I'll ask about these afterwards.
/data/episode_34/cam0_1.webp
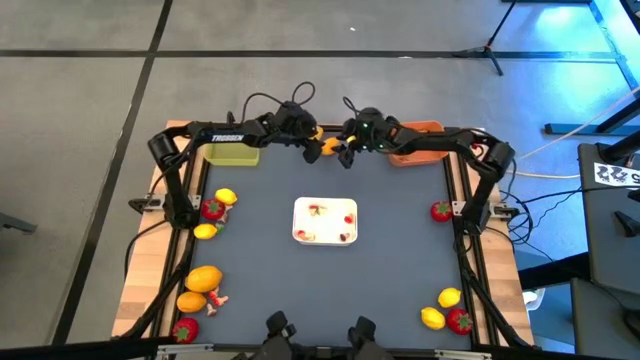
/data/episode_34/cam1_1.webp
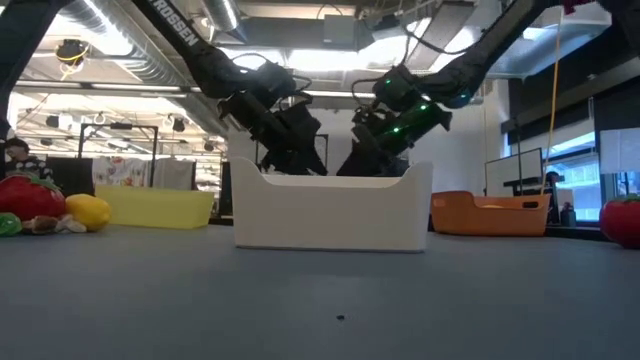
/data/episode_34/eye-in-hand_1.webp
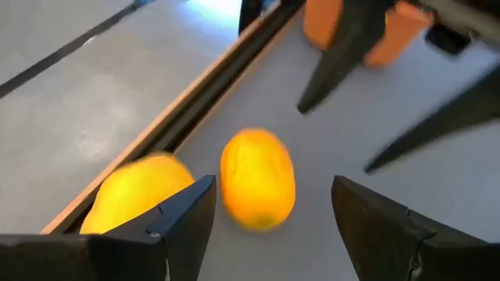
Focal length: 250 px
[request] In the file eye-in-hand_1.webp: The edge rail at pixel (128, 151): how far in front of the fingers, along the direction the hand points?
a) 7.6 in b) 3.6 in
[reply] b)
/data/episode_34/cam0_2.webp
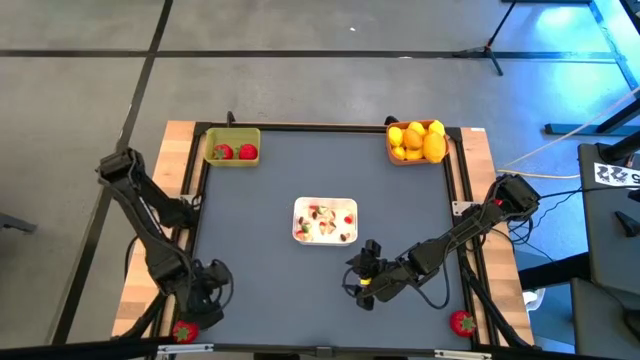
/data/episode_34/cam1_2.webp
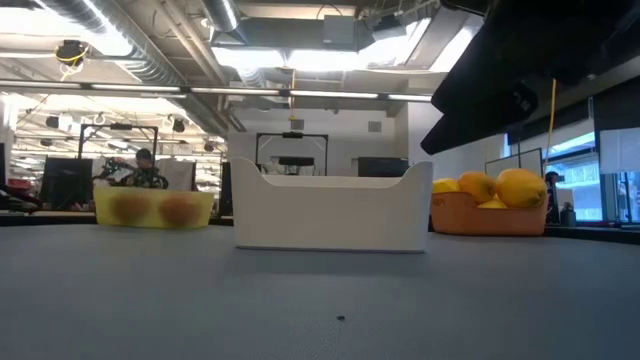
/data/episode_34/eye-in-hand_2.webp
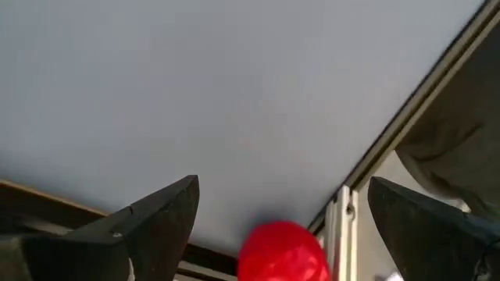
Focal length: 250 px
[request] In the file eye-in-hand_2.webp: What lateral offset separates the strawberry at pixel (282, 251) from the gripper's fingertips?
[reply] right 0.4 in
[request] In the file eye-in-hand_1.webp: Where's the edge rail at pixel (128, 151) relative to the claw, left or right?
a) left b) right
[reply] a)
